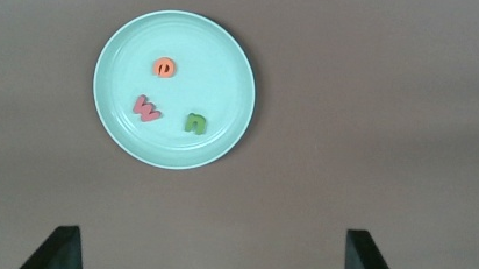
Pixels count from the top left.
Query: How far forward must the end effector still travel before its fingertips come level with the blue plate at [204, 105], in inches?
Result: Around 15.9 inches forward.
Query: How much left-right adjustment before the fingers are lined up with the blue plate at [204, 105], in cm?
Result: Looks like 3.9 centimeters left.
